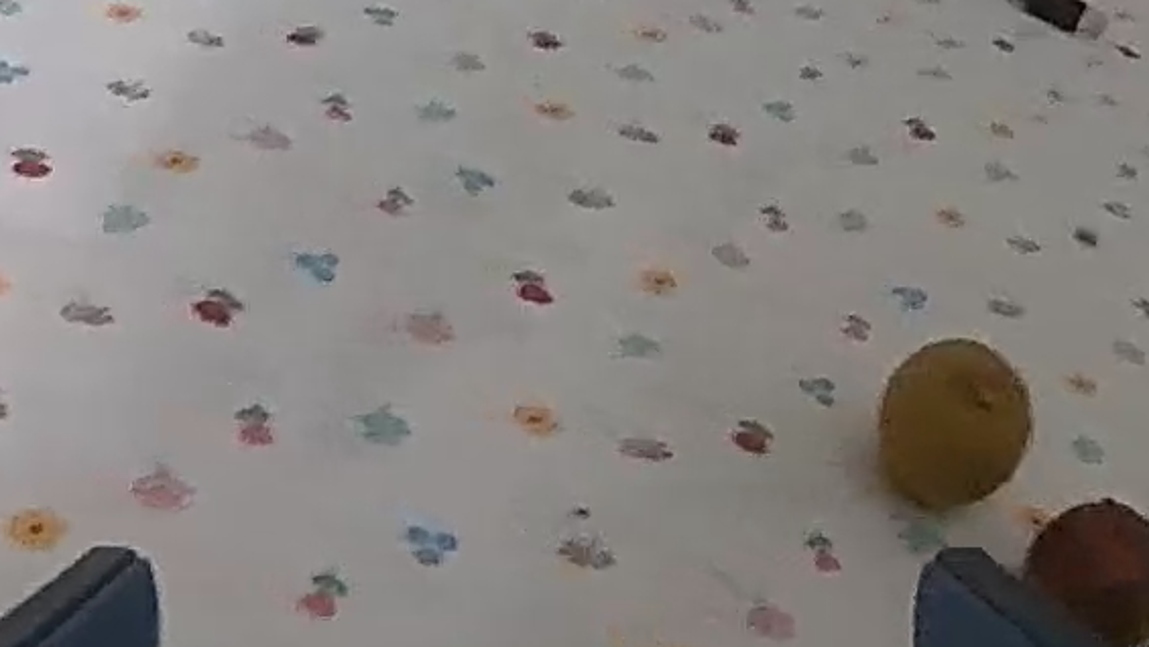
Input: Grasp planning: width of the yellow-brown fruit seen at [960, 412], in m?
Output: 0.026
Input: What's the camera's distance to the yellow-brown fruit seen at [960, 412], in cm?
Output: 23.8
